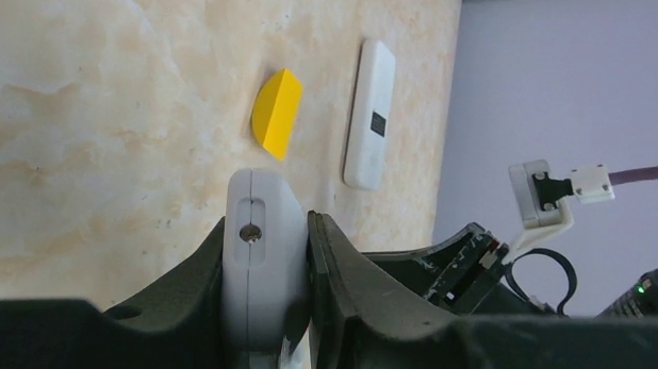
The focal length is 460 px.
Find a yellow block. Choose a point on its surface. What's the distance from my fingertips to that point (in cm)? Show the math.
Where the fingertips would meet: pixel (277, 225), depth ≈ 14.9 cm
Yellow block: pixel (275, 110), depth ≈ 27.7 cm
Ahead = object depth - fingertip depth = 27.7 - 14.9 = 12.8 cm
Right of the fingertips ≈ -0.2 cm
Down from the fingertips ≈ -5.3 cm
Straight-line distance = sqrt(ahead^2 + right^2 + down^2) = sqrt(12.8^2 + (-0.2)^2 + (-5.3)^2) = 13.9 cm
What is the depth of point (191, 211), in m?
0.243
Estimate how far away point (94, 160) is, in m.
0.191
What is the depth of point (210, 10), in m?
0.243
